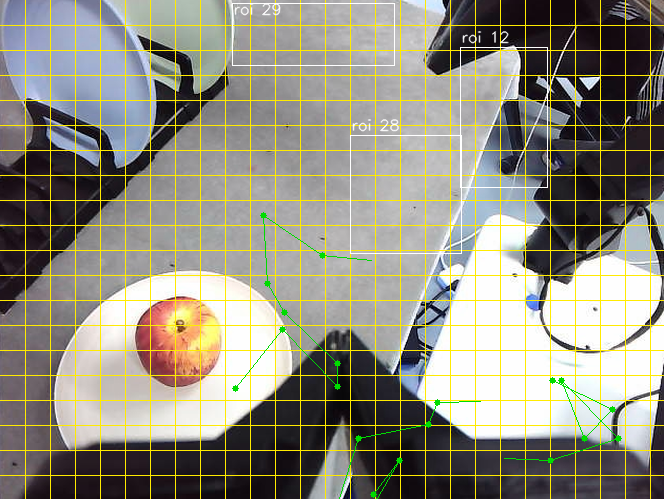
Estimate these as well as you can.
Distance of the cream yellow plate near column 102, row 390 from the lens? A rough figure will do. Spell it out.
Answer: four hundred thirty-six millimetres
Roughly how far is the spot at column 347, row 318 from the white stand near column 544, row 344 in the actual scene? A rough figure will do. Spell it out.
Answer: two hundred nine millimetres
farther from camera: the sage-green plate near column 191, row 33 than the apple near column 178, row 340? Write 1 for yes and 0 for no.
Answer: 1
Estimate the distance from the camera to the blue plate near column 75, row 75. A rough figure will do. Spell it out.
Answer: five hundred twenty-nine millimetres
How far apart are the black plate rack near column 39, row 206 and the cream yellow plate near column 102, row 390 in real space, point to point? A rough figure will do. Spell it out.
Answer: two hundred twelve millimetres
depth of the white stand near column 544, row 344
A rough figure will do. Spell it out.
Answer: five hundred one millimetres
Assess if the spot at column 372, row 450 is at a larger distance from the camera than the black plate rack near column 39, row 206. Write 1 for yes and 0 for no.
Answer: 0
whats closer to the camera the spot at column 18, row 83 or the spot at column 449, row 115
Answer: the spot at column 18, row 83
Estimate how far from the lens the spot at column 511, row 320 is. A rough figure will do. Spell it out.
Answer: five hundred thirteen millimetres
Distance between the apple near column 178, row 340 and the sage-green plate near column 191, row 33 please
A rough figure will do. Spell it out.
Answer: three hundred ninety-eight millimetres
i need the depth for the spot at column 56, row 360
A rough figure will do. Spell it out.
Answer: four hundred fifty-one millimetres
